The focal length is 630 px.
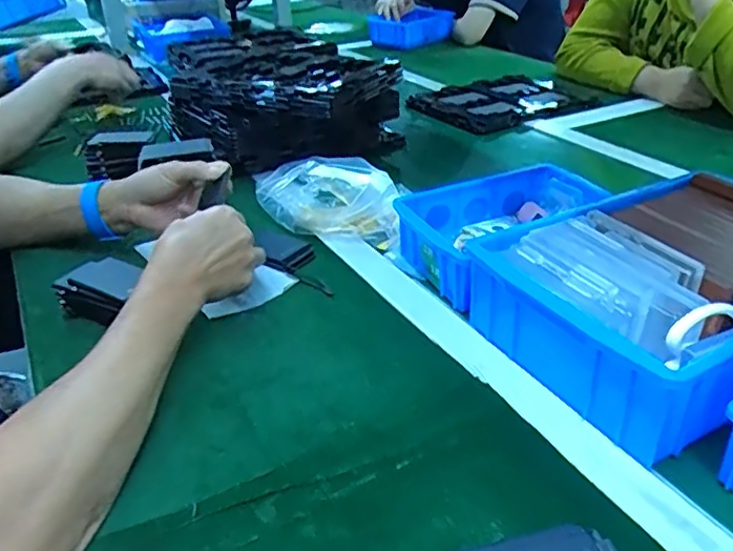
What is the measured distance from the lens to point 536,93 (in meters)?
1.258

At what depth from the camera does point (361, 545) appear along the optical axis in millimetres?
364

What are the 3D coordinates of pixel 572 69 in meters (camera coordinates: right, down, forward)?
(0.414, -0.412, 1.267)

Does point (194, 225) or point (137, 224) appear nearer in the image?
point (194, 225)

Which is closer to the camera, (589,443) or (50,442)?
(50,442)

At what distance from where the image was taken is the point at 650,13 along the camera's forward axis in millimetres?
1207

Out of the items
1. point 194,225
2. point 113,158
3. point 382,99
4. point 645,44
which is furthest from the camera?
point 645,44

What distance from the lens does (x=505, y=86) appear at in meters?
1.250

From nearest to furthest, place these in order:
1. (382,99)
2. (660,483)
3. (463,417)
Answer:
1. (660,483)
2. (463,417)
3. (382,99)

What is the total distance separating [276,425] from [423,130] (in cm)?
72.1

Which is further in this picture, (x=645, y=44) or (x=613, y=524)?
(x=645, y=44)

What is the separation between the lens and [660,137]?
97.8 cm

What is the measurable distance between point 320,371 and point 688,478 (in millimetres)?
270

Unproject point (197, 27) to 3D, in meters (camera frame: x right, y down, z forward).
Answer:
(-0.447, -0.656, 1.672)

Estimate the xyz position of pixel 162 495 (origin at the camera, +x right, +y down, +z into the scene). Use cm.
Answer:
(-12.9, 13.9, 39.9)

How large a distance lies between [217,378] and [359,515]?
0.169m

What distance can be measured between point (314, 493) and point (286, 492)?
0.018 m

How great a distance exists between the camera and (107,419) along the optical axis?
0.374m

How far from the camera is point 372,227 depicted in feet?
2.258

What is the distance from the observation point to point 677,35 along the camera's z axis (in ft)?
3.813

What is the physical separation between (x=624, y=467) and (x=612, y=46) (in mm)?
1069

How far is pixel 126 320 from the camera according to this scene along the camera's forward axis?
1.462 feet

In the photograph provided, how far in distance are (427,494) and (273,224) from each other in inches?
15.70
